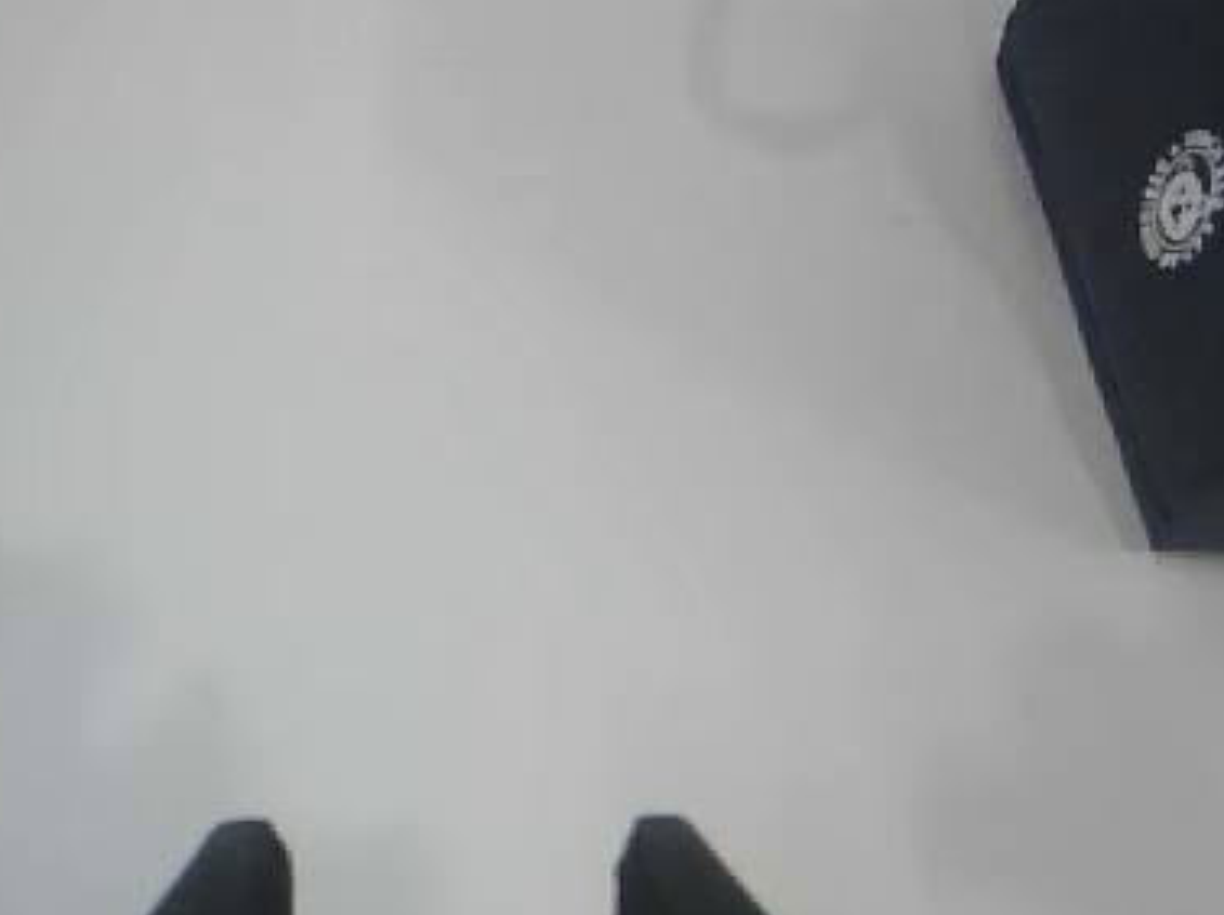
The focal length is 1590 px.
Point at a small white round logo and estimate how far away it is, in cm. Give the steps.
Location: (1183, 196)
Edges: (1153, 259), (1215, 135)
Size in the image = √((1215 − 1153)² + (259 − 135)²) = 139 px
Physical size ≈ 3.1 cm
Distance from the camera = focal length × physical size ÷ size in the image = 1590 × 3.1 ÷ 139 = 35.5 cm
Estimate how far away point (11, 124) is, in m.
0.50
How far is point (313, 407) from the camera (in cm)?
42.1
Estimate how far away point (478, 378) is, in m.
0.42
